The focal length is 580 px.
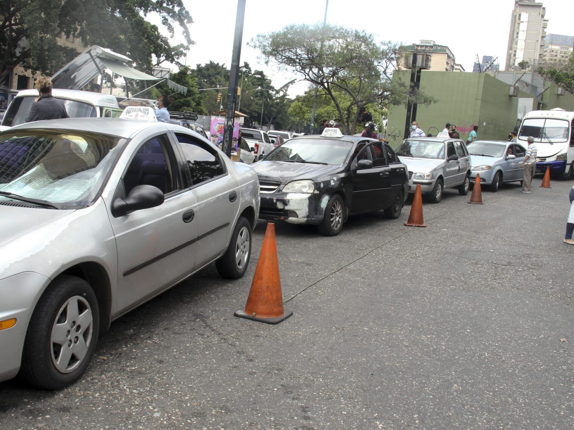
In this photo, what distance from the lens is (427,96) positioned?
25.2m

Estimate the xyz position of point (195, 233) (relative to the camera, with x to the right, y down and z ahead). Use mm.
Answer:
(-743, 150, 4709)

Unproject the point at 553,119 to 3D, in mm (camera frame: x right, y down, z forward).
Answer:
(10262, -3696, 22582)

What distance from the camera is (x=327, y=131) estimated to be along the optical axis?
12011 millimetres

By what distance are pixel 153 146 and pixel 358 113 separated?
62.6 feet

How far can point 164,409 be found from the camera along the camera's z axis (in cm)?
322

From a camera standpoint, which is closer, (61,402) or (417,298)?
(61,402)

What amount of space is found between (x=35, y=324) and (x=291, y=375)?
1633 mm

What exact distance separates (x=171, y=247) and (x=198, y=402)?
1353 mm

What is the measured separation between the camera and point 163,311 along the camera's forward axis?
4.88 meters

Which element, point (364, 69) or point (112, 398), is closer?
point (112, 398)

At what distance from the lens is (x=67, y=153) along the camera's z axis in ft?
13.3

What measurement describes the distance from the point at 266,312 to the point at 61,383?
1.91m

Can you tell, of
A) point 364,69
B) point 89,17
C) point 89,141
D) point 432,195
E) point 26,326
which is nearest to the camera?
point 26,326

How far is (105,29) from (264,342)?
3027cm

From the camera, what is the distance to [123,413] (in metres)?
3.14

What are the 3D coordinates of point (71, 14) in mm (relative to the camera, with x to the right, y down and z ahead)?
(-10933, -10162, 29243)

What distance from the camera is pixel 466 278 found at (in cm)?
678

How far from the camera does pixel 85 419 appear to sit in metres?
3.04

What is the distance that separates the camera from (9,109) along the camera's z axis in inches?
403

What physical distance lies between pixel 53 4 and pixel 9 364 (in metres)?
27.4

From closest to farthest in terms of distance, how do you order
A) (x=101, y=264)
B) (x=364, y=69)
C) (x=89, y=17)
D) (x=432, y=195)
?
1. (x=101, y=264)
2. (x=432, y=195)
3. (x=364, y=69)
4. (x=89, y=17)
